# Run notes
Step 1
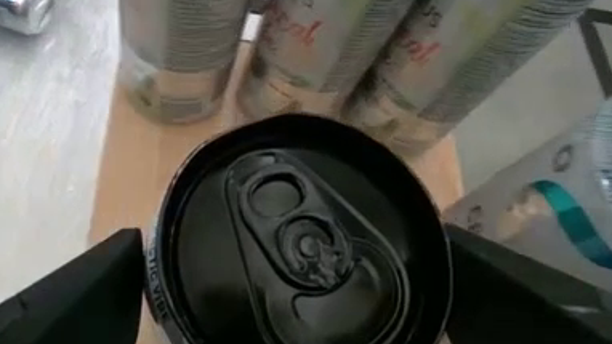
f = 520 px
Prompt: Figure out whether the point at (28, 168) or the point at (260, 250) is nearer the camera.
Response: point at (260, 250)

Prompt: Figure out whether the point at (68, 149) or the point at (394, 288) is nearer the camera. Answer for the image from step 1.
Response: point at (394, 288)

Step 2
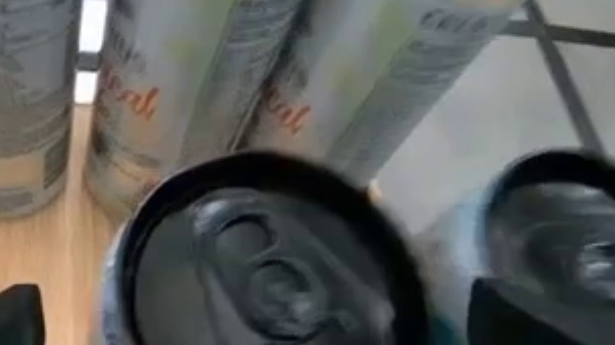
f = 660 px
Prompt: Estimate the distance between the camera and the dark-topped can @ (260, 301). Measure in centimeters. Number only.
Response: 10.6

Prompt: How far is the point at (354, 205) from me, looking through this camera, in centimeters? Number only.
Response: 12.1

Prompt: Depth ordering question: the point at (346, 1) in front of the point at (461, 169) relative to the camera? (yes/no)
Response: yes

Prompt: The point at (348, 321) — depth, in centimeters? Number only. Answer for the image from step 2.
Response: 11.0

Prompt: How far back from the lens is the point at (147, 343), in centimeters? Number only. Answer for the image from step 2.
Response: 9.5

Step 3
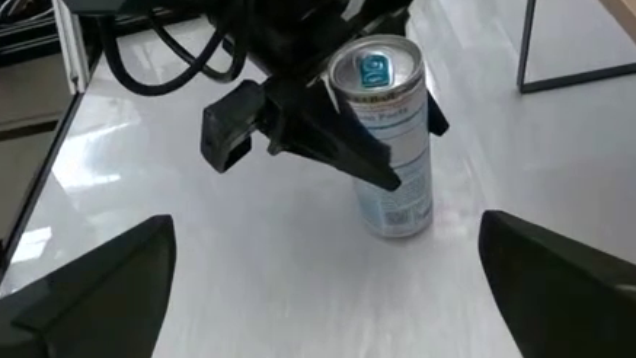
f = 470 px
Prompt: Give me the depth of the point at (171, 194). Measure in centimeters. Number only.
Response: 42.2

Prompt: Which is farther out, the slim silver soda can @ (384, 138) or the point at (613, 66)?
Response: point at (613, 66)

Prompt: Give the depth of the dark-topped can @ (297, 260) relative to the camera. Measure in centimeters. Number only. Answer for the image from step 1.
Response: 10.1

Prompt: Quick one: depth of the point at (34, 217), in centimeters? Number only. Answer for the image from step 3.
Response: 44.0

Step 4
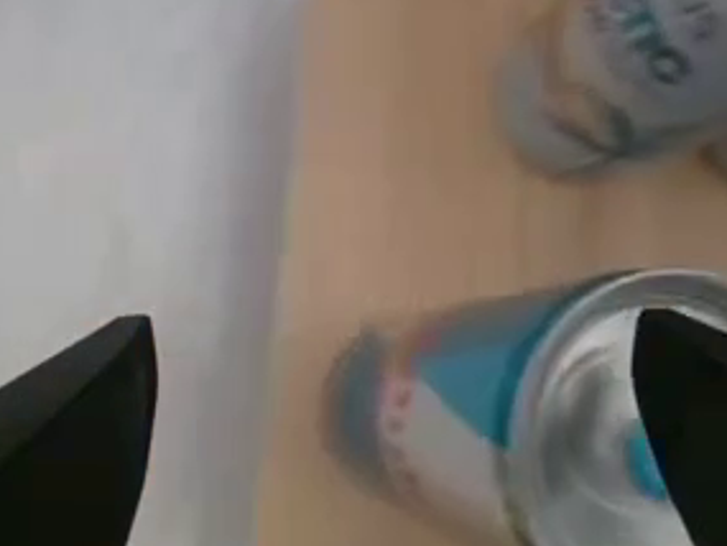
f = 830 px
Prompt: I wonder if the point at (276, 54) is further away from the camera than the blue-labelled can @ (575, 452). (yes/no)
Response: yes

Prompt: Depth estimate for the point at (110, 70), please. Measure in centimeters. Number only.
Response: 38.8

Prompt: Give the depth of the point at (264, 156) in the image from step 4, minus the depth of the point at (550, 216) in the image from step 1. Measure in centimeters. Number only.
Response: 25.5

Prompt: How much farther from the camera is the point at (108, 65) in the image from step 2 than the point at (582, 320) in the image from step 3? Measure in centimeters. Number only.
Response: 12.7

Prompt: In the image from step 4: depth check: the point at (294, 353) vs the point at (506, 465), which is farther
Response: point at (294, 353)

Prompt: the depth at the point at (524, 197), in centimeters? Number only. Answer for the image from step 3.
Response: 34.5

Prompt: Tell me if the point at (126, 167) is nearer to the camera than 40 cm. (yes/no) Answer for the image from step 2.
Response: yes

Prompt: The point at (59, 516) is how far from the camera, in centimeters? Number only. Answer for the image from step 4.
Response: 7.4

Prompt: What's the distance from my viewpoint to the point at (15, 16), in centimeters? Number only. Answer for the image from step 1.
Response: 39.8

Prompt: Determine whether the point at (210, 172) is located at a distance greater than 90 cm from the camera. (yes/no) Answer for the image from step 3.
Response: no

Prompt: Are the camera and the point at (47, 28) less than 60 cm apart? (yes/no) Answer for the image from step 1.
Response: yes

